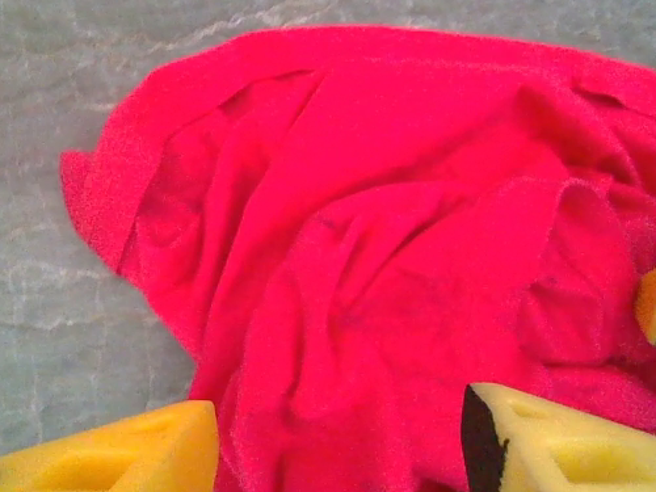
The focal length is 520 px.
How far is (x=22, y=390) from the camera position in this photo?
0.704ft

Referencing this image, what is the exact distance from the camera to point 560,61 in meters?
0.298

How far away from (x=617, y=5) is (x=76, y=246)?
356 mm

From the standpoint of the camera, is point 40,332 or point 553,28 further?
point 553,28

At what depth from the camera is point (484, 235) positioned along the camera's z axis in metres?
0.189

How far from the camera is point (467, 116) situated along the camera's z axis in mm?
238

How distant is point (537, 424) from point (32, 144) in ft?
0.779

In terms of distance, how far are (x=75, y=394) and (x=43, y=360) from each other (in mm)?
19

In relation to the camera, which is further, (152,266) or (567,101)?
(567,101)

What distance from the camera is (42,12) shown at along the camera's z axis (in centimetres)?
24.2

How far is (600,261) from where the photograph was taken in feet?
0.715

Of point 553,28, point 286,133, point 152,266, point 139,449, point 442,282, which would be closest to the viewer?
point 139,449

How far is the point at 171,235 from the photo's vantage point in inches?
8.64

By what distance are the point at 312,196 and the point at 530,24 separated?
196 millimetres

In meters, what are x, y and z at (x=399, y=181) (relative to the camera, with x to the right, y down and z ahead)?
(0.032, -0.029, 0.233)

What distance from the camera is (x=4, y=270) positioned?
0.220 m

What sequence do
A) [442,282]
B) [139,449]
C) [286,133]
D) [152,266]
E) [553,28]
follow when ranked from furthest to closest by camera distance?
[553,28] → [286,133] → [152,266] → [442,282] → [139,449]

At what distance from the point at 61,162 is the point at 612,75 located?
30.5 centimetres

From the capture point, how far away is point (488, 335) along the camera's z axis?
0.188 meters

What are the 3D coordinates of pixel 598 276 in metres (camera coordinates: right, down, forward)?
(0.114, 0.013, 0.217)

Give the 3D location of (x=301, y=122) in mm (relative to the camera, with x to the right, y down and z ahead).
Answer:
(-12, -56, 232)

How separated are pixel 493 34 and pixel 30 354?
29.4 cm

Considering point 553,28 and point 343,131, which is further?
point 553,28
